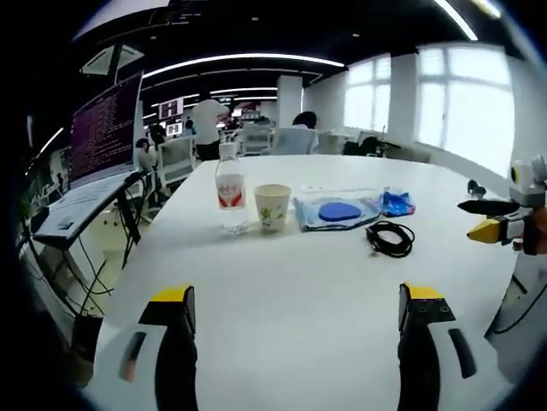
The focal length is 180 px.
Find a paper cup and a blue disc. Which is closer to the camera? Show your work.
Paper cup: at (278, 200), depth ≈ 34.2 cm
Blue disc: at (331, 211), depth ≈ 42.5 cm
Comparison: 34.2 < 42.5
Closer: paper cup
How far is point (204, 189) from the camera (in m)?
0.569
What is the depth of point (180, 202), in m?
0.482
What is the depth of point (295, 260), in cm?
29.5
